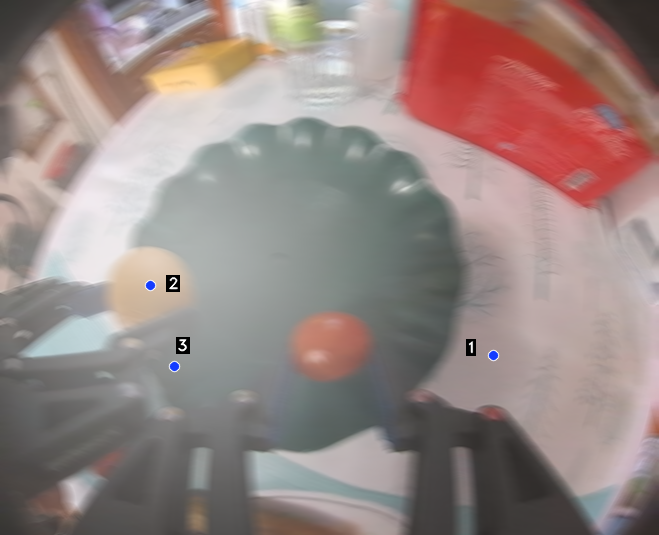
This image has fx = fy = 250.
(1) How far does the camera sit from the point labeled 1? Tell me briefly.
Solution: That's 15.0 cm.
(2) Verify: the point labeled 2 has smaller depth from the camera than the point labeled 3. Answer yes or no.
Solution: yes
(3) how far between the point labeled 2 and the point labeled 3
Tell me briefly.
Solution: roughly 6.7 cm
